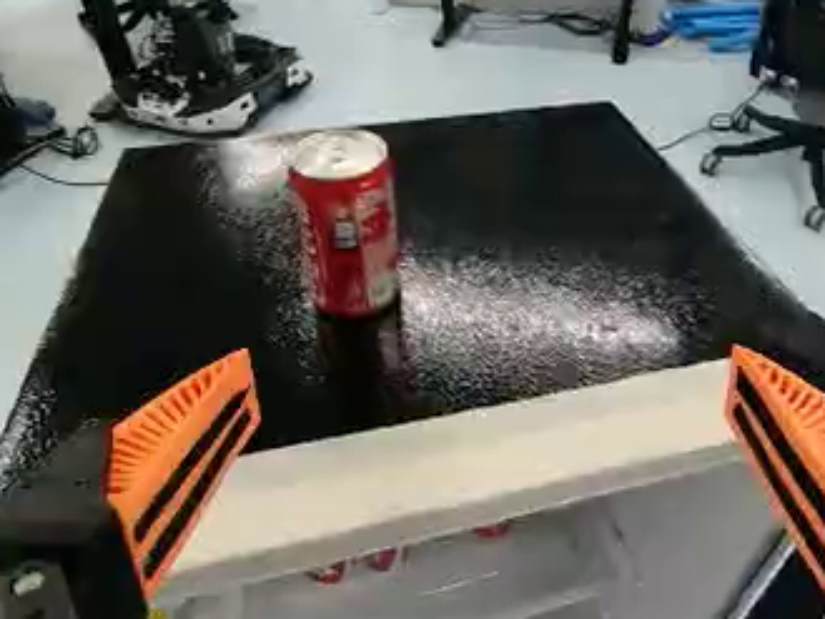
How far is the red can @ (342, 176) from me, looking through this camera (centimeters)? 31.9 cm or so.
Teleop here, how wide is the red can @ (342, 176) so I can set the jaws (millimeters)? Looks like 52 mm.
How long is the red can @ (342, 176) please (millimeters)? About 112 mm.
